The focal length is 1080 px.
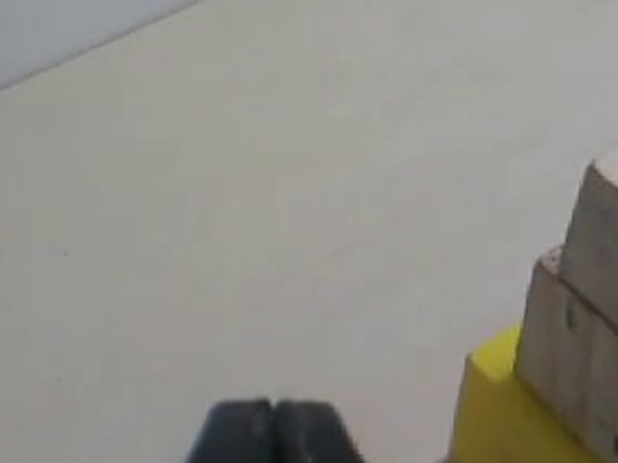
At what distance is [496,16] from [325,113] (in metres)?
0.13

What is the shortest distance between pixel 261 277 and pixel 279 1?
0.21 m

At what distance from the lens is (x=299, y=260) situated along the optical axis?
1.682 feet

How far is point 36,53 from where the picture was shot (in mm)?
594

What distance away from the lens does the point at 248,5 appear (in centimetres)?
64.0

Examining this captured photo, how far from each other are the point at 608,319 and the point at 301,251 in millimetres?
276

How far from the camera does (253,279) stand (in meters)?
0.51

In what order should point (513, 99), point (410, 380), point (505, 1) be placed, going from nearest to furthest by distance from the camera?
point (410, 380) < point (513, 99) < point (505, 1)

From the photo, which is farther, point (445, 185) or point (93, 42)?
point (93, 42)

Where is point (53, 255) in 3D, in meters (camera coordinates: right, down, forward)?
(-0.123, 0.012, 0.517)

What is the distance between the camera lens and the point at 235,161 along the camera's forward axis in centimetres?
55.6

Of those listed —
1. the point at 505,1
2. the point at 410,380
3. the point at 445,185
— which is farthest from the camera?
the point at 505,1

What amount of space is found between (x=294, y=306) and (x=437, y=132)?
134 mm

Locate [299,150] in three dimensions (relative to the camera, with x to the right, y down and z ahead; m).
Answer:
(-0.005, -0.042, 0.561)

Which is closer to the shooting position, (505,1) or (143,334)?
(143,334)

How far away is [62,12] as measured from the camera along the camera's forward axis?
0.59 meters

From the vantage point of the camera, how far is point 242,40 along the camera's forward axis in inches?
24.38

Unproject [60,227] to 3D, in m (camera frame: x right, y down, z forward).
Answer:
(-0.123, -0.002, 0.530)

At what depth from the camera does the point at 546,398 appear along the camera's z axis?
29.1 centimetres

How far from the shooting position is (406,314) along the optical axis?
1.609 feet

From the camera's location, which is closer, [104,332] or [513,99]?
[104,332]

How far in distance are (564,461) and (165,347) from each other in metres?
0.23

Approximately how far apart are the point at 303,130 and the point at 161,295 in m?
0.13
